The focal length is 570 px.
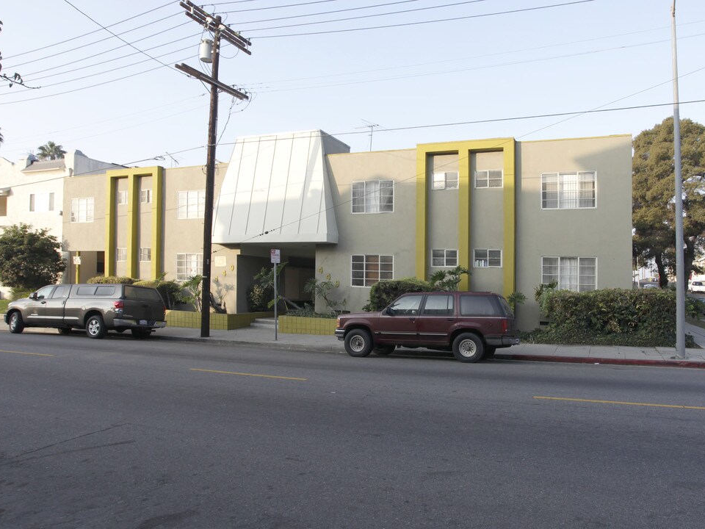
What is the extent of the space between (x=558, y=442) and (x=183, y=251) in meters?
20.9

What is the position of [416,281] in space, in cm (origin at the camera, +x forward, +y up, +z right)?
(1891, -57, 211)

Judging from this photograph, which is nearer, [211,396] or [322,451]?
[322,451]

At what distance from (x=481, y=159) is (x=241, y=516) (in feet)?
57.1

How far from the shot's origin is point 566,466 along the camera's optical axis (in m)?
5.54

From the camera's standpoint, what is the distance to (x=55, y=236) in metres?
28.0

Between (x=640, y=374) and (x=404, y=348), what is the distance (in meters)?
6.79

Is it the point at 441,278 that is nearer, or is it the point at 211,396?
the point at 211,396

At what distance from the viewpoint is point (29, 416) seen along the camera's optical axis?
7604 millimetres

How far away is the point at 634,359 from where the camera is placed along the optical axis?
45.6 feet

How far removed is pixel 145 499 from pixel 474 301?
1034 cm

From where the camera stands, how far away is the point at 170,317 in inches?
905

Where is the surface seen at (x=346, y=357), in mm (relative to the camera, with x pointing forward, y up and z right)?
(14992, -2444, -145)

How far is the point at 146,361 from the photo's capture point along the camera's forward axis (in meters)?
12.7

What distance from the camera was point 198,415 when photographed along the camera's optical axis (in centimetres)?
761

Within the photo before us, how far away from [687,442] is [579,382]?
4.25 metres

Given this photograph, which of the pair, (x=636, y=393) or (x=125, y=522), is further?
(x=636, y=393)

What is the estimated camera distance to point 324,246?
21.8 m

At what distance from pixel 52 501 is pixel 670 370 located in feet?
41.1

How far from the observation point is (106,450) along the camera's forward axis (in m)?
6.17

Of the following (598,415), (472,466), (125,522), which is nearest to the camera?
(125,522)

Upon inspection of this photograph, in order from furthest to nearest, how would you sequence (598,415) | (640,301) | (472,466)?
(640,301) > (598,415) > (472,466)

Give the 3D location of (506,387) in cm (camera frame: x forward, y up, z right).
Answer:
(989, -213, 267)
